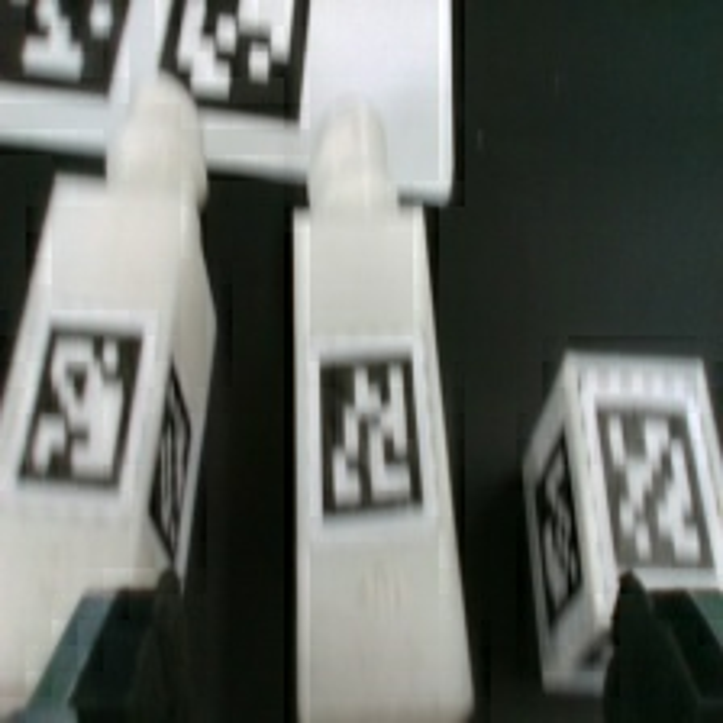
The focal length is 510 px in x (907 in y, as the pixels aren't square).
which of the spot at (585, 443) and the spot at (530, 95) does the camera see from farther away
the spot at (530, 95)

From the camera, how far is the spot at (372, 133)?
13.2cm

Compute the depth of the spot at (188, 388) in camera coordinates.
12.1cm

What's the distance to the spot at (62, 379) from the camera position?
10.2cm

Tell me the distance from the viewpoint to the spot at (14, 198).
15.0cm

Measure the straight-line distance from the spot at (14, 198) to the spot at (188, 388).
7.4cm

Depth to the spot at (601, 311), please.
14.9cm

